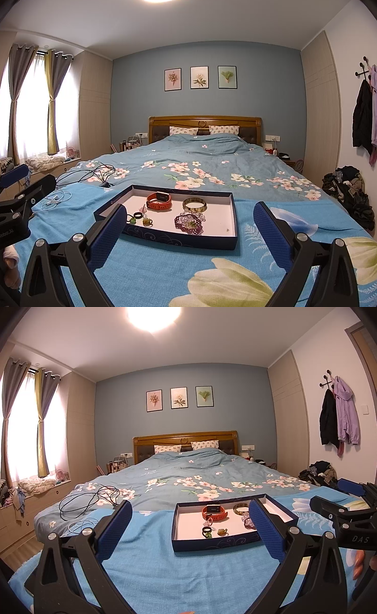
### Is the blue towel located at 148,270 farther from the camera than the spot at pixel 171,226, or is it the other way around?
the spot at pixel 171,226

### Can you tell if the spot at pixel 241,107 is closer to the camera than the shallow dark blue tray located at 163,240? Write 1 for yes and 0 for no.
0

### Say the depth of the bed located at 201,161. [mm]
1140 millimetres

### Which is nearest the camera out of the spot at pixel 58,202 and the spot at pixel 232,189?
the spot at pixel 58,202

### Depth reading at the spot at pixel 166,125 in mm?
2470 millimetres

